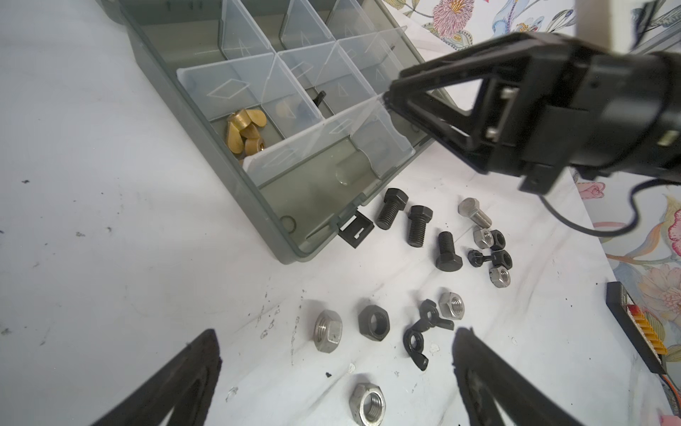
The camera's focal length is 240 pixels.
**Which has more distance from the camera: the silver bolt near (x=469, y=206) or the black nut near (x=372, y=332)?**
the silver bolt

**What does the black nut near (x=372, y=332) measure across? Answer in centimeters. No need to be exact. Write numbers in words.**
three centimetres

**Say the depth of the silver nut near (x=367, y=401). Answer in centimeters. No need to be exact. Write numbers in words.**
eighteen centimetres

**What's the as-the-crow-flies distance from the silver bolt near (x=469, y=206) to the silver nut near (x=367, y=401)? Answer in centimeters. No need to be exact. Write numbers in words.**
twenty-five centimetres

